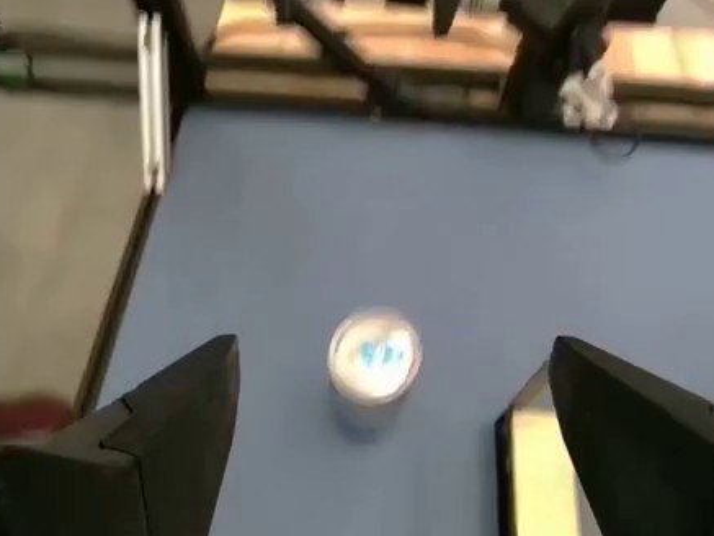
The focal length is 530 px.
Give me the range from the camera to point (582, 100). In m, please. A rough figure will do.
The depth is 0.55 meters.
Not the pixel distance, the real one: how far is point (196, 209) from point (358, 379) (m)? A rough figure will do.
It comes to 0.28 meters.
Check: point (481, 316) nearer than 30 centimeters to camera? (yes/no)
no
